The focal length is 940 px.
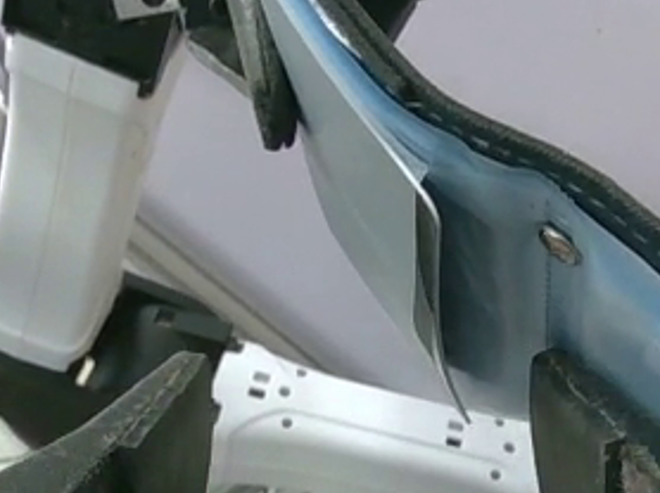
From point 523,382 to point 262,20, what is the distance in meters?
0.072

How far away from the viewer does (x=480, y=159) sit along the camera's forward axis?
0.110 meters

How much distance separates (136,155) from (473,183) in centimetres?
27.8

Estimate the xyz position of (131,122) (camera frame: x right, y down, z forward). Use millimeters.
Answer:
(-74, -46, 354)

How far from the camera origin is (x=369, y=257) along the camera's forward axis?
145 millimetres

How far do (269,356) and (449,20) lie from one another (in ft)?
0.957

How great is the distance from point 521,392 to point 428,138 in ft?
0.161

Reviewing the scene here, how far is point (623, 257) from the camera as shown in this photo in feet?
0.334

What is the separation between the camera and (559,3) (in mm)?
632

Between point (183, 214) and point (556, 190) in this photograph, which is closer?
point (556, 190)

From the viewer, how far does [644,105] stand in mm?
666

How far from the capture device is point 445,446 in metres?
0.474

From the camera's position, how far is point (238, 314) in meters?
0.805

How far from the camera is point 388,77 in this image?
11.4cm

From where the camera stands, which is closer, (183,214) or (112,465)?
(112,465)

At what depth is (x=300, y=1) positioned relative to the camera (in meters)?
0.126

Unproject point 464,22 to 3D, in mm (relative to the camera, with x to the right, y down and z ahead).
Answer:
(94, -156, 650)

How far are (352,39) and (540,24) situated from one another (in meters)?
0.559

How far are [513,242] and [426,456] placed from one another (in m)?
0.371

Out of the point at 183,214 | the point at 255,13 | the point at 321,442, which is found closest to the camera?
the point at 255,13

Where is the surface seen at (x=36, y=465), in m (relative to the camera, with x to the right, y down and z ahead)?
(-0.031, 0.023, 0.099)

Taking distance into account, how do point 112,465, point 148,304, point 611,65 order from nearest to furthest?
point 112,465 < point 148,304 < point 611,65

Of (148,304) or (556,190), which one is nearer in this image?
(556,190)
